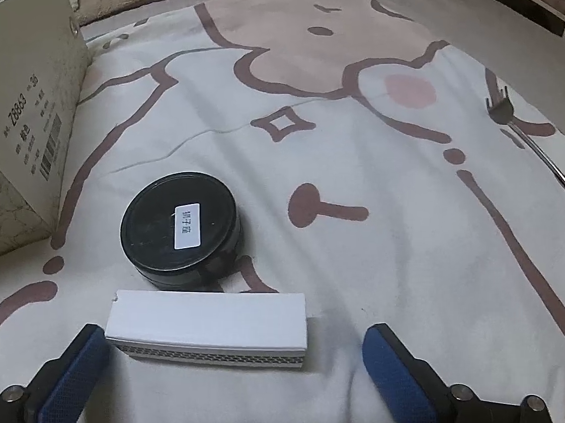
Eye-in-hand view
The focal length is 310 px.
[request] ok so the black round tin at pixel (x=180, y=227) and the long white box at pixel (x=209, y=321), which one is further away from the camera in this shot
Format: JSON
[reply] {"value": "black round tin"}
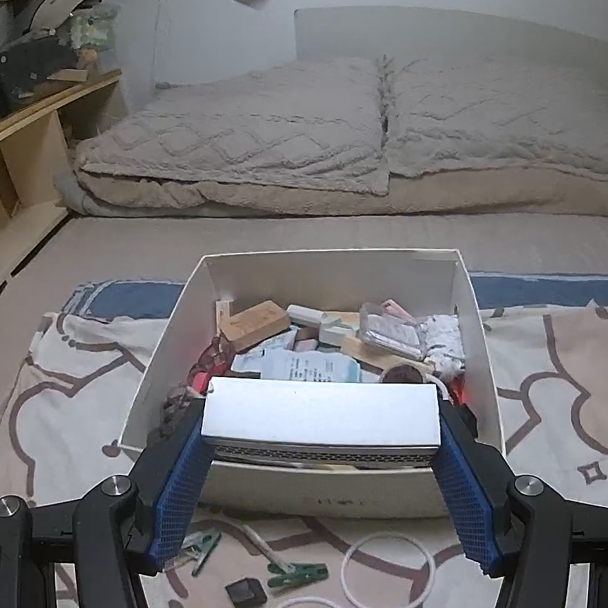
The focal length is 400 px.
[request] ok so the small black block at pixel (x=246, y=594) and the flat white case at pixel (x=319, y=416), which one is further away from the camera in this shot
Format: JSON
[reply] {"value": "small black block"}
